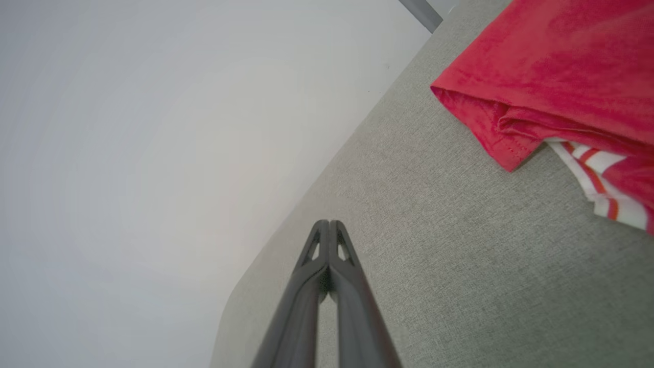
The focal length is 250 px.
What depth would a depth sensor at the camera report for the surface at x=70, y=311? About 642 mm.
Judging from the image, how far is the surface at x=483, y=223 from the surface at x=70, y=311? About 962 mm.
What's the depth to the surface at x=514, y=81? About 144 mm.
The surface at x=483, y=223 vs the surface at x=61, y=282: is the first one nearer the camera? Yes.
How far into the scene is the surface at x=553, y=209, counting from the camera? About 133 mm.
